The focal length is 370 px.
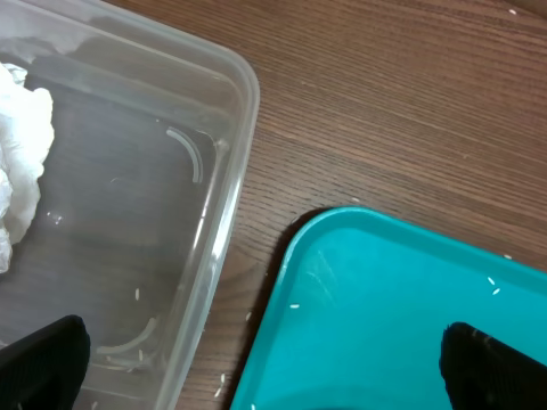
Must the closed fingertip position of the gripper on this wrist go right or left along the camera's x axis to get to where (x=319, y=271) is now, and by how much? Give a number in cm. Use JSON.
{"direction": "right", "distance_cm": 3.4}

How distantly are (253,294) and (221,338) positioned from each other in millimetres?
36

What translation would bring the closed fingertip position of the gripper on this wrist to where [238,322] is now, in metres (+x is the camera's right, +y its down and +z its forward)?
(-0.021, 0.045, 0.152)

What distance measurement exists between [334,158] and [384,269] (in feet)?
0.28

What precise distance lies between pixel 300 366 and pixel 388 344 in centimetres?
6.4

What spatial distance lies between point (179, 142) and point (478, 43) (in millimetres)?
241

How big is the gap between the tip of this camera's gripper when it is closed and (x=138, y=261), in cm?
16.4

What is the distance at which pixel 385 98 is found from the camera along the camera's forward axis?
273 mm

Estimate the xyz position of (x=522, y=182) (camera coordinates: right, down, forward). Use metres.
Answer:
(0.193, -0.017, 0.288)

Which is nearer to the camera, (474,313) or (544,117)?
(474,313)

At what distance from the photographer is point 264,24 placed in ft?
0.86

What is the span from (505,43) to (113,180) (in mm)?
312

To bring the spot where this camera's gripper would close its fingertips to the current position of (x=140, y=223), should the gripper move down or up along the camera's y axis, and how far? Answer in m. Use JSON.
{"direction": "up", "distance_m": 0.022}

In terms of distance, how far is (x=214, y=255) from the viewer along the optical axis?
0.802 ft

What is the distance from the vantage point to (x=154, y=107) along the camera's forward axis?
0.24 meters

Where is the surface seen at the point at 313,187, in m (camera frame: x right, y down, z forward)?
(0.028, -0.012, 0.261)

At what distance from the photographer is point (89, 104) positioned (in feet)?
0.78

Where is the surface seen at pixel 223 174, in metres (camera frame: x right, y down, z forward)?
(-0.033, -0.020, 0.250)

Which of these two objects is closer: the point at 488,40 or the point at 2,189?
the point at 2,189

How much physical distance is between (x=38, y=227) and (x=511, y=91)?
0.35 m

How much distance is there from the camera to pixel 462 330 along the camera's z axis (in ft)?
0.29

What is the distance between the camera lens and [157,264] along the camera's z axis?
0.24m

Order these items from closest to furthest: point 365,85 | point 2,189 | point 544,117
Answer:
point 2,189 < point 365,85 < point 544,117

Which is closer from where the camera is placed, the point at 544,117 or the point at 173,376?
the point at 173,376

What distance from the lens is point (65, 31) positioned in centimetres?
23.5

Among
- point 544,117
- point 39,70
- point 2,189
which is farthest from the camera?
point 544,117

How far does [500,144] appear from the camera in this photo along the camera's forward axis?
0.29m
